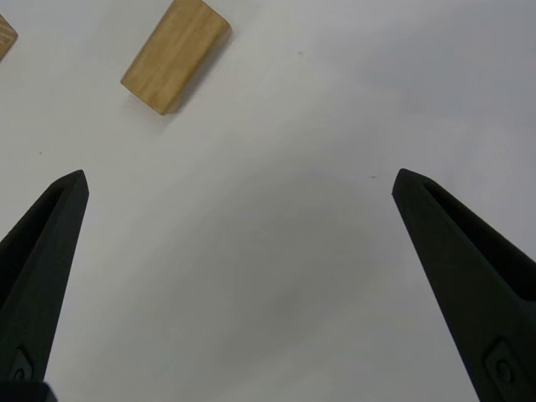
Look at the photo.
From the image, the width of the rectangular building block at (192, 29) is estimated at three centimetres.
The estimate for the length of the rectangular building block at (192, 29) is six centimetres.
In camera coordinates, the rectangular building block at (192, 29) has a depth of twenty-one centimetres.
